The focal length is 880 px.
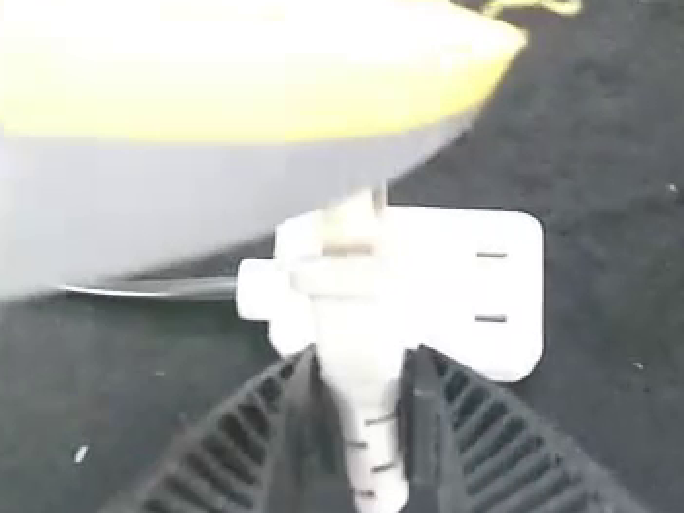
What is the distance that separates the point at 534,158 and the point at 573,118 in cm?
1.3

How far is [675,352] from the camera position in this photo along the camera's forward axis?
170 mm

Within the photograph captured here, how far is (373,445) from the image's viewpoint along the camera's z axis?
0.127m

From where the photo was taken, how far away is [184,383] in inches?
6.76

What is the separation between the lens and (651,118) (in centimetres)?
18.4

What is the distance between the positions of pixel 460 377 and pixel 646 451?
0.213ft

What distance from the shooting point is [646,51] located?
0.188m

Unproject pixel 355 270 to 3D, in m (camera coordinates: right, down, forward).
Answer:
(0.002, 0.002, 0.117)

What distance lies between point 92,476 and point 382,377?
0.071 m

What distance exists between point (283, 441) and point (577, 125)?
4.26 inches

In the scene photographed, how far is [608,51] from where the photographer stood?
189 millimetres

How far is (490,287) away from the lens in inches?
6.37

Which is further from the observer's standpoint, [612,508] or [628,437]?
[628,437]

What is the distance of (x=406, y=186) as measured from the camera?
181 millimetres

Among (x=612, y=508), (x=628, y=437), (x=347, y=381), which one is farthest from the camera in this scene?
(x=628, y=437)

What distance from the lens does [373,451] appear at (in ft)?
0.419

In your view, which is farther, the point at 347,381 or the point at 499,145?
the point at 499,145

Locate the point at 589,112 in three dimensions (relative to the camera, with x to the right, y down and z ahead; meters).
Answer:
(0.053, -0.031, 0.185)

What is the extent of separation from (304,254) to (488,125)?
0.076 metres

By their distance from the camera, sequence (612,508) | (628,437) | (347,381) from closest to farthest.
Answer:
(612,508) < (347,381) < (628,437)

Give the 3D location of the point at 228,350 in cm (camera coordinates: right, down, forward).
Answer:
(-2.2, 1.8, 17.3)

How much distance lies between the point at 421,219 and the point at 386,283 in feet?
0.163

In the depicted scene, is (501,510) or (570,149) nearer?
(501,510)
